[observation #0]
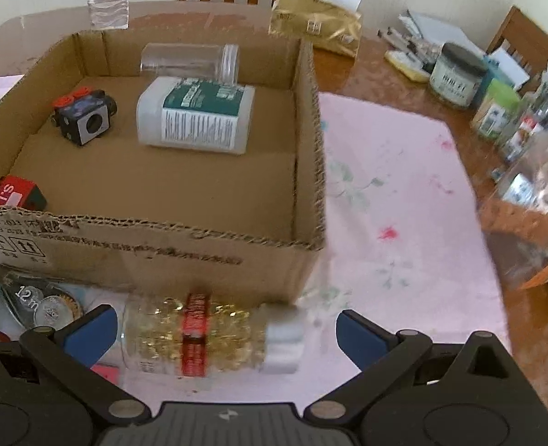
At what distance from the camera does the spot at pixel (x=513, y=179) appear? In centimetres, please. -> 26.6
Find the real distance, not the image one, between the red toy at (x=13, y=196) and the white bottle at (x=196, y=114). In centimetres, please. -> 14.2
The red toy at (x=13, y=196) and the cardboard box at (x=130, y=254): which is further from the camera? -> red toy
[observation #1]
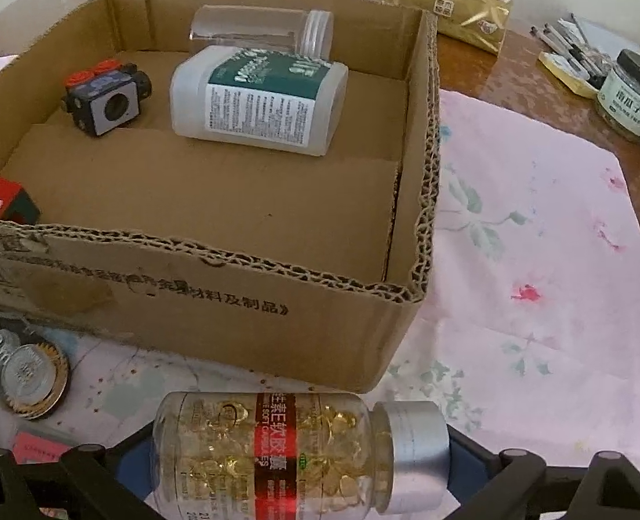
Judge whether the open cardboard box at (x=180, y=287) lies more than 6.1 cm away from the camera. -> yep
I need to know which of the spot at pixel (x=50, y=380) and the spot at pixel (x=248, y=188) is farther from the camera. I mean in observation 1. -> spot at pixel (x=248, y=188)
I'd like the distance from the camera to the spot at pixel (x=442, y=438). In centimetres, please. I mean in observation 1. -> 11.1
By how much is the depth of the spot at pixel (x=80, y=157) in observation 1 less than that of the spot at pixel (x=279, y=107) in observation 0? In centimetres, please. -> 9.9
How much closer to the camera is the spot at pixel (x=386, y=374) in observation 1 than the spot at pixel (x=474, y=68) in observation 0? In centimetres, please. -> 18.3
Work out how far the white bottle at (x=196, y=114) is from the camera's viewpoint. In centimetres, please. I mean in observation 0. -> 22.4
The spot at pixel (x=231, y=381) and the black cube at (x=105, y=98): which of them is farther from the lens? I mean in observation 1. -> black cube at (x=105, y=98)
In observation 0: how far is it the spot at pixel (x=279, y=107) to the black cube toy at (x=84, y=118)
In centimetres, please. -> 18.1
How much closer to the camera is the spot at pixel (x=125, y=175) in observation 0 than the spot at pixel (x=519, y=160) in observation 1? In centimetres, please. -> 4.6
